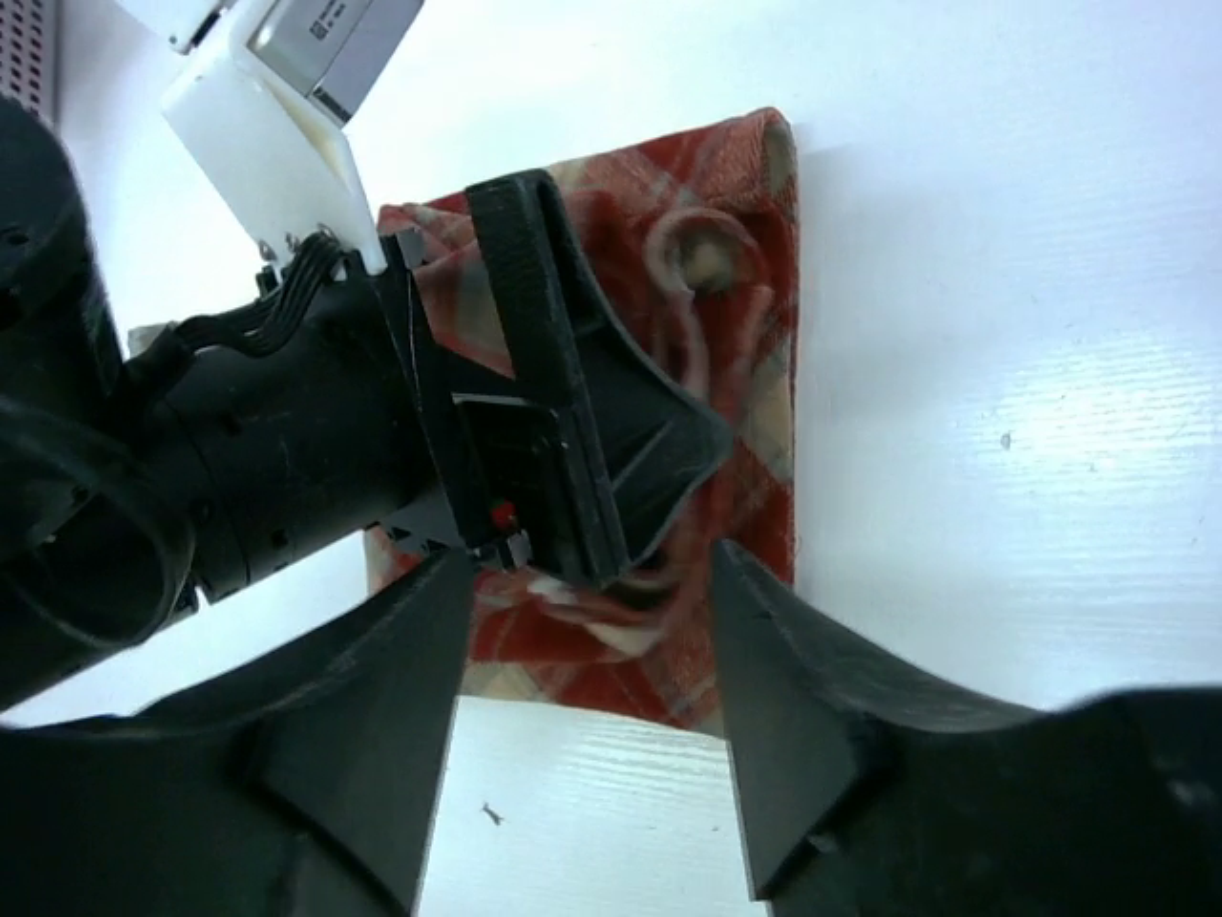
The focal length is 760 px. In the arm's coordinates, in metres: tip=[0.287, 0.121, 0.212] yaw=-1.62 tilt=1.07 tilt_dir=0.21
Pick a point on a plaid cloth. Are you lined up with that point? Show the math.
Plaid cloth: pixel (684, 218)
Where the gripper would land if it went straight down: (793, 564)
Error right in the picture ≈ -0.029 m
Error up in the picture ≈ 0.140 m
Picture right, in the arm's axes = (cos(yaw), sin(yaw)) = (cos(-1.62), sin(-1.62)) = (-0.049, -0.999)
Picture up, in the arm's axes = (-sin(yaw), cos(yaw)) = (0.999, -0.049)
Move = error right × picture right + error up × picture up = -0.029 × (-0.049, -0.999) + 0.140 × (0.999, -0.049) = (0.141, 0.022) m
Goal = tip + move = (0.287, 0.121) + (0.141, 0.022) = (0.428, 0.143) m
Length of the move = √(0.141² + 0.022²) = 0.143 m
Lined up (within 0.02 m)? 0.143 ≥ 0.02, so no
